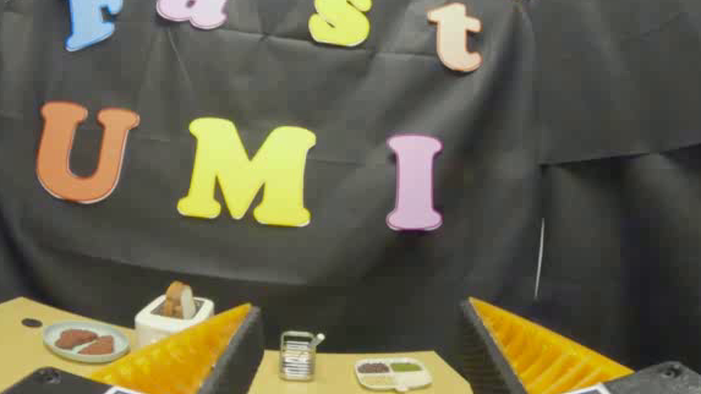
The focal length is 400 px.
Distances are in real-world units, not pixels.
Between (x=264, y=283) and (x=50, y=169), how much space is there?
29.01 inches

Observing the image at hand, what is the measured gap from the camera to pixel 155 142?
100.7 cm

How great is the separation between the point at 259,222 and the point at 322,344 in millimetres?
407

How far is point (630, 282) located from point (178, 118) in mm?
1290

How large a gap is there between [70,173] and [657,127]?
5.150 feet

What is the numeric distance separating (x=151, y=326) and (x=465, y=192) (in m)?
0.89

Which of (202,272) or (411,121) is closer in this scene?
(202,272)

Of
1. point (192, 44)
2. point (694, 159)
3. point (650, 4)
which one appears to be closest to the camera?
point (694, 159)

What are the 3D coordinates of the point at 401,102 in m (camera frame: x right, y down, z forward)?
(0.150, -0.315, 1.134)

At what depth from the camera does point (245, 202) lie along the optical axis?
1022 mm

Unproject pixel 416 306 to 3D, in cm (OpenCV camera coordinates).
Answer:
(17.8, 34.7, 105.4)

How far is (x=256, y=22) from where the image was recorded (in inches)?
43.66

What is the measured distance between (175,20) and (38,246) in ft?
2.96

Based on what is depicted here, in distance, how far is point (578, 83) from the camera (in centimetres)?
102.0

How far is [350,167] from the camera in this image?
3.539 feet

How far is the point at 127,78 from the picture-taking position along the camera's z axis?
40.14 inches

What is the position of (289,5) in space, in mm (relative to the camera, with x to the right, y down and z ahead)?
(-200, -694, 1133)

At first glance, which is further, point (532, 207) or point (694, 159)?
point (532, 207)

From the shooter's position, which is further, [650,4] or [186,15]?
[186,15]

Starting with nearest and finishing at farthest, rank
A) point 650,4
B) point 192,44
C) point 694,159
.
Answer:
point 694,159 → point 650,4 → point 192,44

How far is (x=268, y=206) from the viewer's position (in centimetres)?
102.9

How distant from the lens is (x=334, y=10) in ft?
3.79

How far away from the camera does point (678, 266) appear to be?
0.67 metres
